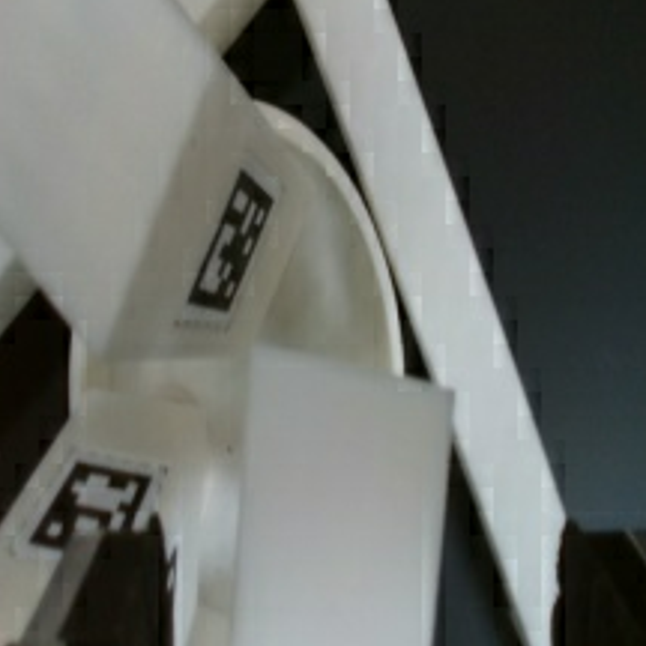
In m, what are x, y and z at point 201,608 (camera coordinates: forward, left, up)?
(0.170, 0.043, -0.057)

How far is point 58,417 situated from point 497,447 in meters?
0.153

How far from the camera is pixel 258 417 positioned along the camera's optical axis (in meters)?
0.080

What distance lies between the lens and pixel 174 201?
3.17 inches

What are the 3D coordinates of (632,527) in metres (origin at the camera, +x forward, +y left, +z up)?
(0.176, -0.116, -0.043)

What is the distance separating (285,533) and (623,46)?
15.6cm

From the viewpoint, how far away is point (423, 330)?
140mm

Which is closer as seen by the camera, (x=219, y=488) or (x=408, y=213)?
(x=408, y=213)

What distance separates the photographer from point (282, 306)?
163 millimetres

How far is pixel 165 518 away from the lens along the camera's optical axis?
0.390ft

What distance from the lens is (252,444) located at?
80 mm

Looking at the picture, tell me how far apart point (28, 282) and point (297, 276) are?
0.091 m

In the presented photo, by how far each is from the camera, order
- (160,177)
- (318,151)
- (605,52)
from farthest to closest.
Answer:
(605,52), (318,151), (160,177)

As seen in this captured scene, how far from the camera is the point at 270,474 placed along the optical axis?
81 mm

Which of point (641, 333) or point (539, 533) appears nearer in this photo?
point (539, 533)

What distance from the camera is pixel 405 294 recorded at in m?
0.141

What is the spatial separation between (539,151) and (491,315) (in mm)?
50

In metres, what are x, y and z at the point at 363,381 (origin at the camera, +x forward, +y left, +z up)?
(0.078, -0.007, -0.005)

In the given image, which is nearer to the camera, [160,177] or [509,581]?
[160,177]

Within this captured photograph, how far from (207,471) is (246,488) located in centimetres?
9.0

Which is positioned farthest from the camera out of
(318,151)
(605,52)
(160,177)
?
(605,52)

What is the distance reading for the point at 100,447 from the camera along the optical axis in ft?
0.427

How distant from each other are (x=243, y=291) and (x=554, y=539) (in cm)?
10.3
